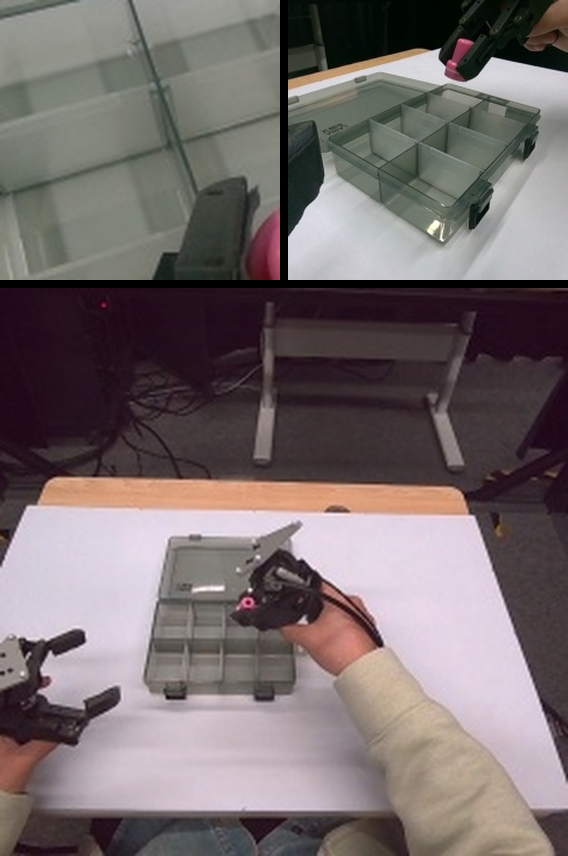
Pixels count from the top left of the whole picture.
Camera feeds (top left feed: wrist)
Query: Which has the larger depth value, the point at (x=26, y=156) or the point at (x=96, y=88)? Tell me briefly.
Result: I'd go with the point at (x=96, y=88).
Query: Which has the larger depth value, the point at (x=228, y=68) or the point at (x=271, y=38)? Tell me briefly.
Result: I'd go with the point at (x=271, y=38).
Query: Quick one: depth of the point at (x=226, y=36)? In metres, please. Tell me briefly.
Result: The camera is 0.231 m from the point at (x=226, y=36).
